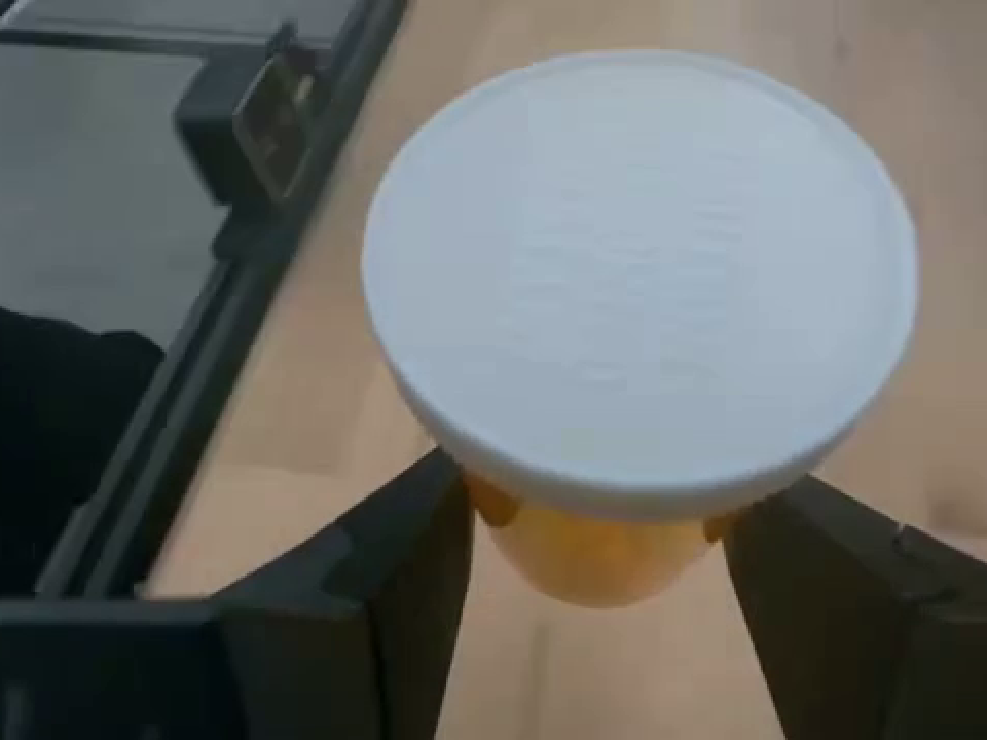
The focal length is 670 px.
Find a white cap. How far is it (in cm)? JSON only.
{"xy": [640, 239], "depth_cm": 5.4}
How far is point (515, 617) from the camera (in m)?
0.189
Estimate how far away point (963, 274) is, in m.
0.263
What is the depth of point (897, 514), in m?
0.207
